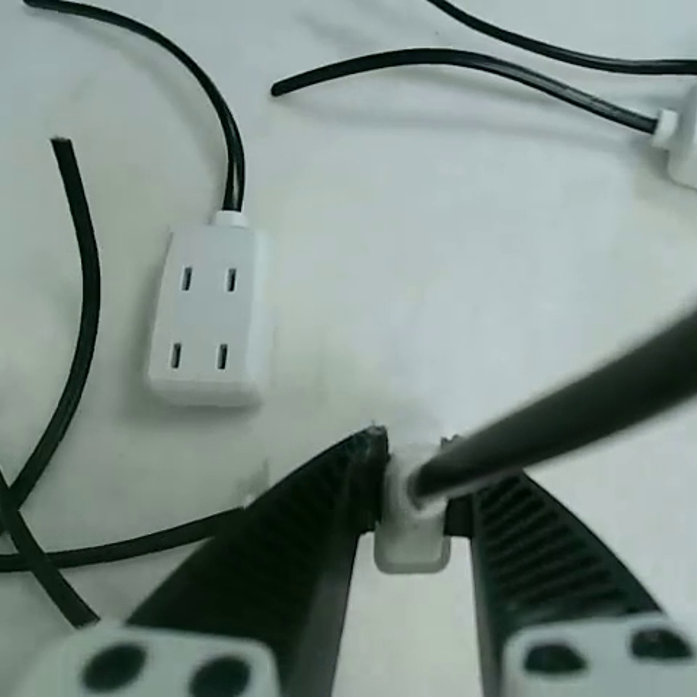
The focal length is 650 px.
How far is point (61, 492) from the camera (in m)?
0.178
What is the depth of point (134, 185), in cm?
20.3
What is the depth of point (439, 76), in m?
0.216
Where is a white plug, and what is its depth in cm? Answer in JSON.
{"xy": [212, 330], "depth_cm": 17.0}
